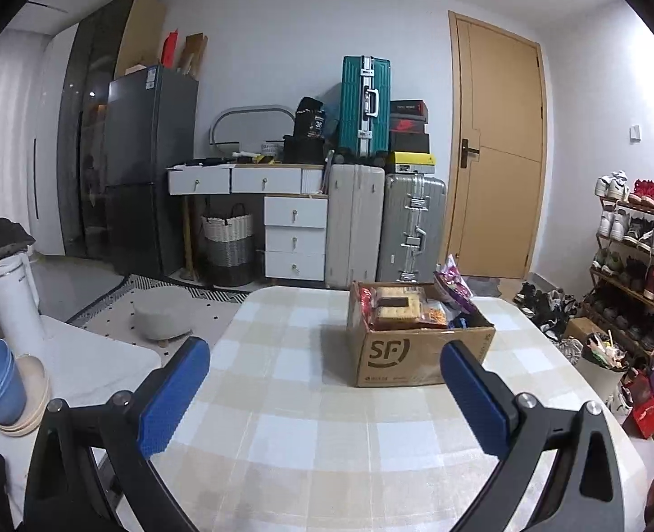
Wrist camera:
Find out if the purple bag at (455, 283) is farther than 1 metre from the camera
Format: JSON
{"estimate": false}

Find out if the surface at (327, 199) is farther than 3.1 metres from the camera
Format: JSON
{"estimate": false}

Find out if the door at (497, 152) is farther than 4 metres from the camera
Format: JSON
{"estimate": false}

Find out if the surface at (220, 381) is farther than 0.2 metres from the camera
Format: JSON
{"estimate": true}

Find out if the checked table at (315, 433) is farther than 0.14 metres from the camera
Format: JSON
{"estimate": true}

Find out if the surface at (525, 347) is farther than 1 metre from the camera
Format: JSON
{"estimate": false}

